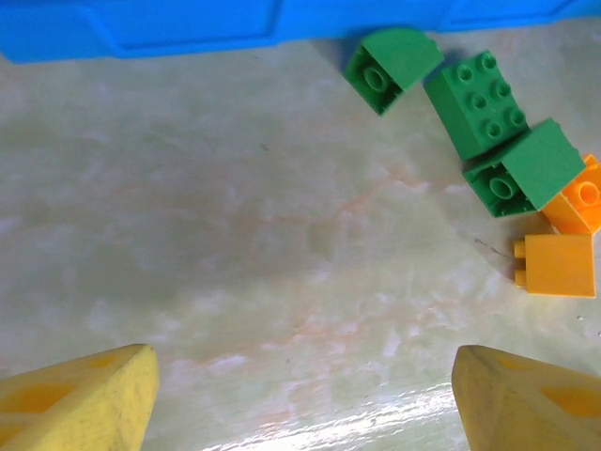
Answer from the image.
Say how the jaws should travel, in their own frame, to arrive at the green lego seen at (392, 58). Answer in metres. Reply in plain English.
The hand-frame displacement from the fingertips to the green lego seen at (392, 58) is 0.040 m right, 0.057 m up and 0.120 m forward.
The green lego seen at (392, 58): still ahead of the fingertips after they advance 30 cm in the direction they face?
No
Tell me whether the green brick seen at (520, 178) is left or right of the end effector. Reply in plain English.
From the hand's current position, the green brick seen at (520, 178) is to the right.
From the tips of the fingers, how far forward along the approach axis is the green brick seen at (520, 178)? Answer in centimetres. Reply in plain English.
The approach depth from the fingertips to the green brick seen at (520, 178) is about 9.9 cm.
